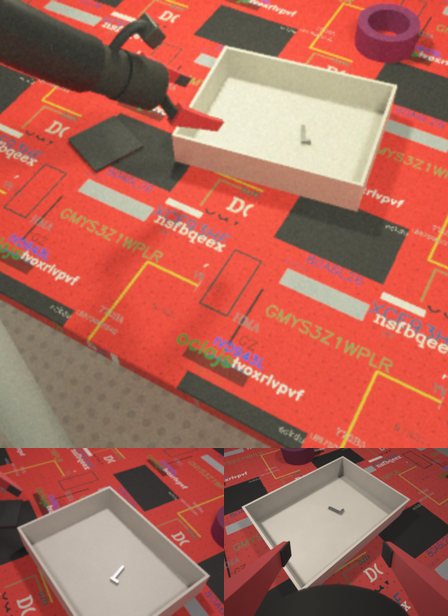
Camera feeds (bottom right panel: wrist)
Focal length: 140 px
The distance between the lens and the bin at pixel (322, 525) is 34.1 centimeters.
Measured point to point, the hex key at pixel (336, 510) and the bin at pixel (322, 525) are 5.6 centimeters apart.
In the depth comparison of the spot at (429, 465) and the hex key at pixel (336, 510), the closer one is the hex key at pixel (336, 510).
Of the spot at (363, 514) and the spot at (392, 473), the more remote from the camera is the spot at (392, 473).
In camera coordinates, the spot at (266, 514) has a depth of 34.8 centimeters.
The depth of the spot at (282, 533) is 32.8 centimeters.
